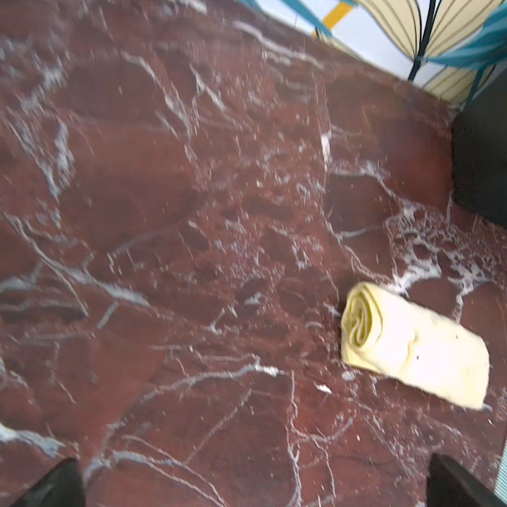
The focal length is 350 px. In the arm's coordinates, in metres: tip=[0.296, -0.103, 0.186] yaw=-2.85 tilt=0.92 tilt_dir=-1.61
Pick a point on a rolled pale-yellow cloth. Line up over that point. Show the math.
Rolled pale-yellow cloth: at (414, 344)
Spot straight below the gripper: (155, 443)
Gap right in the picture ≈ 0.205 m
Gap up in the picture ≈ 0.070 m
Picture right, in the arm's axes = (cos(yaw), sin(yaw)) = (cos(-2.85), sin(-2.85)) = (-0.958, -0.287)
Picture up, in the arm's axes = (-sin(yaw), cos(yaw)) = (0.287, -0.958)
Move = gap right * picture right + gap up * picture up = 0.205 * (-0.958, -0.287) + 0.070 * (0.287, -0.958) = (-0.176, -0.126) m
Target = tip + move = (0.296, -0.103) + (-0.176, -0.126) = (0.120, -0.229) m
Length of the move = sqrt((-0.176)^2 + (-0.126)^2) = 0.216 m
Lined up to begin with (within 0.02 m)? 0.216 >= 0.02, so no
